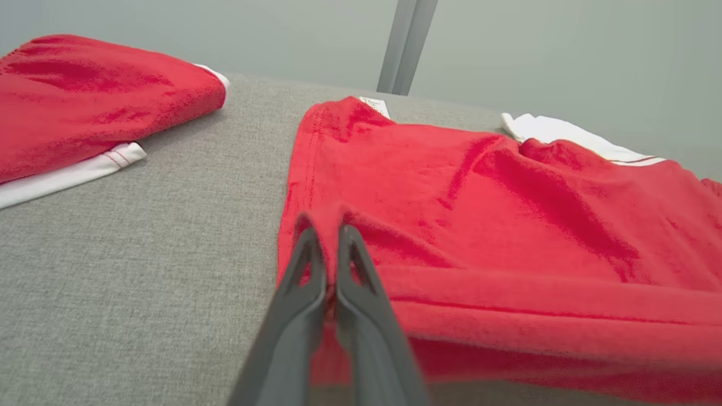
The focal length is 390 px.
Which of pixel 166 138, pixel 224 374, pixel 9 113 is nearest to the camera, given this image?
pixel 224 374

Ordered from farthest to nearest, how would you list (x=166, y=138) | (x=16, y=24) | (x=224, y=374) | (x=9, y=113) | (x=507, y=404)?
(x=16, y=24)
(x=166, y=138)
(x=9, y=113)
(x=507, y=404)
(x=224, y=374)

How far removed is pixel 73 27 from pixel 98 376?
661 mm

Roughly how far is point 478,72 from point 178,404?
76.8cm

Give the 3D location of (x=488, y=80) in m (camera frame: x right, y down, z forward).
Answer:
(0.245, -0.237, 0.780)

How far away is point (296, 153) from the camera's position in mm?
255

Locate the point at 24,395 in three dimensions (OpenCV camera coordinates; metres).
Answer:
(-0.120, 0.069, 0.119)

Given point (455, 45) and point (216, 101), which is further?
point (455, 45)

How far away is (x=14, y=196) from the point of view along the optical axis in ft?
0.576

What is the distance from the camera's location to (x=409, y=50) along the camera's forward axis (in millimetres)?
716

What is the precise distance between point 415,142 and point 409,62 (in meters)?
0.481

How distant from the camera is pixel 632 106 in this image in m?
0.860

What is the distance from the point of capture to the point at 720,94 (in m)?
0.865

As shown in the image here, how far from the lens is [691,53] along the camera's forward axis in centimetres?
79.0

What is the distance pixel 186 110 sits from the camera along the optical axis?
247 millimetres

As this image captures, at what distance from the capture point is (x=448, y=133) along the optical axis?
32.0 cm

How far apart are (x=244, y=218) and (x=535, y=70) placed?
29.18 inches

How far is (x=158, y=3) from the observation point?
0.573 metres

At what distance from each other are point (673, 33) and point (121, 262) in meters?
0.965

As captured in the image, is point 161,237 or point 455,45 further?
point 455,45

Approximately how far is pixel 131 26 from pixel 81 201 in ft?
1.756

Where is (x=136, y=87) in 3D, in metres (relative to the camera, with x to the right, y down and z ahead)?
(-0.144, -0.075, 0.234)

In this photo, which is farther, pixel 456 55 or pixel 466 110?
pixel 456 55
